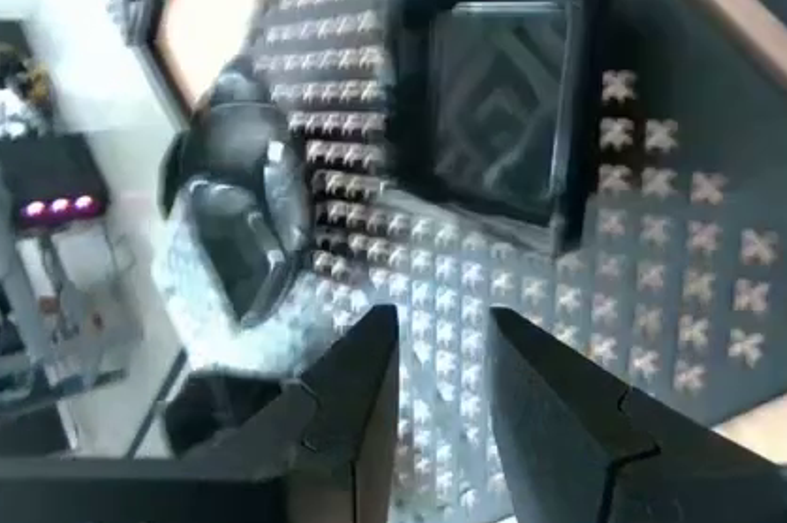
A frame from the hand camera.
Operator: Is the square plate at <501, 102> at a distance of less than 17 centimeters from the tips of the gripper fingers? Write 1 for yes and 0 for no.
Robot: 1
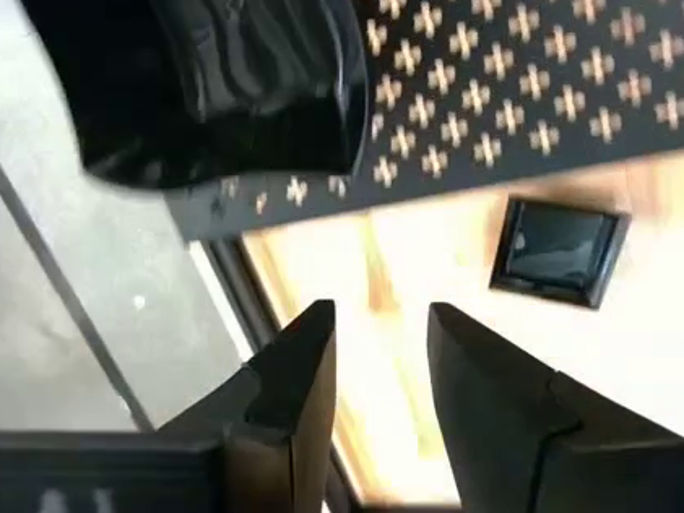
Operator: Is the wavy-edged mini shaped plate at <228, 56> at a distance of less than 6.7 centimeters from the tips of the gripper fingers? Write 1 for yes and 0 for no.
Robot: 0
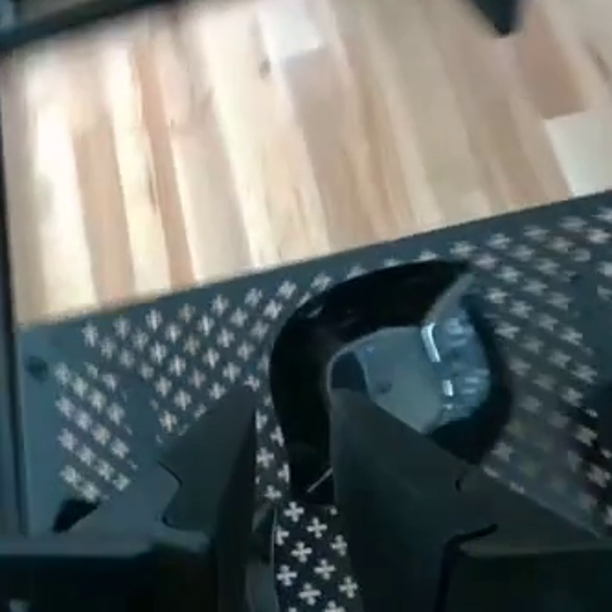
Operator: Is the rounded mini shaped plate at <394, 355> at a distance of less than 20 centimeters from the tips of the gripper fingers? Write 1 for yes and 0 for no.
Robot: 1
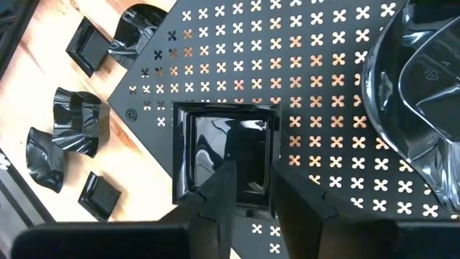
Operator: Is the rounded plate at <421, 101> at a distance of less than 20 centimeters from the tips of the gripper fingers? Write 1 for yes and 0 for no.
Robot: 1
